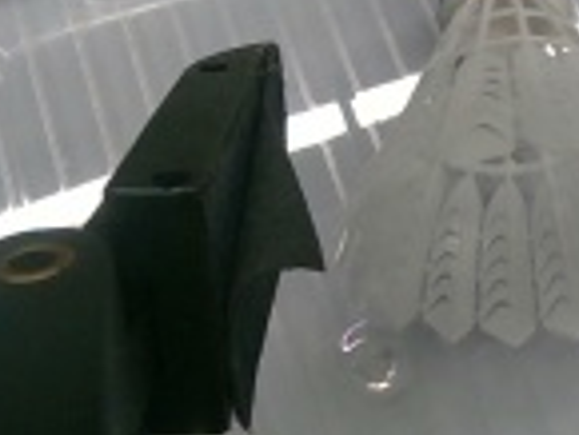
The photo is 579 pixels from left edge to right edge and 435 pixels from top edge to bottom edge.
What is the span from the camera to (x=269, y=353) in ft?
0.561

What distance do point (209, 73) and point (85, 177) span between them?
8.5cm

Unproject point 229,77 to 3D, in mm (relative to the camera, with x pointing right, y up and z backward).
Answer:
(-7, 17, -104)

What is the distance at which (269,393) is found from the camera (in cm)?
16.9

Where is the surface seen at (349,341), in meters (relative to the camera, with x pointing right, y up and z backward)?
(0.012, -0.024, -0.170)

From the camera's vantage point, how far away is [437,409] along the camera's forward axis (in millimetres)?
165

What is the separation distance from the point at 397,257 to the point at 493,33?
45mm

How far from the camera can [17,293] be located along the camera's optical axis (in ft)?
0.247

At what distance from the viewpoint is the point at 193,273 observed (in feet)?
0.271

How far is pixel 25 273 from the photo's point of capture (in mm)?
78

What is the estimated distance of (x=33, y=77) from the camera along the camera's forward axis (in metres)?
0.190

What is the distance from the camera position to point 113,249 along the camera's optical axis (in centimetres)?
8.2

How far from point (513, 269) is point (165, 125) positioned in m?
0.089

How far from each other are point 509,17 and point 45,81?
0.098 m

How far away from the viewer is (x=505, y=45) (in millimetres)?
151

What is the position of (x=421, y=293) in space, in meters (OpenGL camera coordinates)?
(0.025, -0.014, -0.164)
